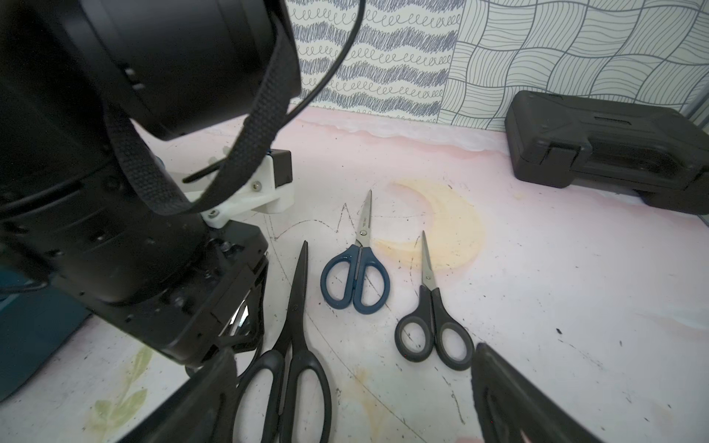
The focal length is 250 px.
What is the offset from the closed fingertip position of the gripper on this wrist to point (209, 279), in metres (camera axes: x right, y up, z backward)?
(-0.072, 0.021, -0.029)

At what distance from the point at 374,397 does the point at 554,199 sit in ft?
1.104

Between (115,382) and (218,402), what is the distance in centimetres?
18.4

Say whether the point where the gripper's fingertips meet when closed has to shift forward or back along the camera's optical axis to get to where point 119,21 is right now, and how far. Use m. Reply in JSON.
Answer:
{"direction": "back", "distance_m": 0.022}

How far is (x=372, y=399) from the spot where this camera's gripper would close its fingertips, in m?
0.118

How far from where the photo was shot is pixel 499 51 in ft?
1.402

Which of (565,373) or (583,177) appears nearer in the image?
(565,373)

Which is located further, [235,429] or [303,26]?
[303,26]

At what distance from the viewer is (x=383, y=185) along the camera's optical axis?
1.179 ft

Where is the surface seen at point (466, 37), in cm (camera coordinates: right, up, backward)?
(19.9, 28.9, -42.8)

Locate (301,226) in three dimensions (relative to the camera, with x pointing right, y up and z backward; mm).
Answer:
(-61, -10, -304)

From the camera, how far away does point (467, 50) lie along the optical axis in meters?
0.438

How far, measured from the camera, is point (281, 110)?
0.084 metres

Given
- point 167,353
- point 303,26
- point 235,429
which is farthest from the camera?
point 303,26

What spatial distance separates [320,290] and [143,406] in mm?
150

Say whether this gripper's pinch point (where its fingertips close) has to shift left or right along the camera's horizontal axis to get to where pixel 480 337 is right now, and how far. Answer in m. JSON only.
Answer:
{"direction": "right", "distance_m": 0.112}

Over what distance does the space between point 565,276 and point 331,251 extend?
247mm

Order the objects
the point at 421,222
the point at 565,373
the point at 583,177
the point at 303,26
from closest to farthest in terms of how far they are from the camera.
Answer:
1. the point at 565,373
2. the point at 421,222
3. the point at 583,177
4. the point at 303,26

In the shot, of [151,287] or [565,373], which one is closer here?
[151,287]

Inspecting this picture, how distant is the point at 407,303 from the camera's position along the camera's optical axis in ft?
0.776

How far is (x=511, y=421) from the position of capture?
0.069 meters

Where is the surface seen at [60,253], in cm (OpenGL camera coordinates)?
(-10.9, -1.3, -9.2)

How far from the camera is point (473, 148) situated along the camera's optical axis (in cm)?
43.1

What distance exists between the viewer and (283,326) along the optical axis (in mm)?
221

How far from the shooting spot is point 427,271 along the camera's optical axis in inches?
10.05

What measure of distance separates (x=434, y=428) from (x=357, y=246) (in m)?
0.156
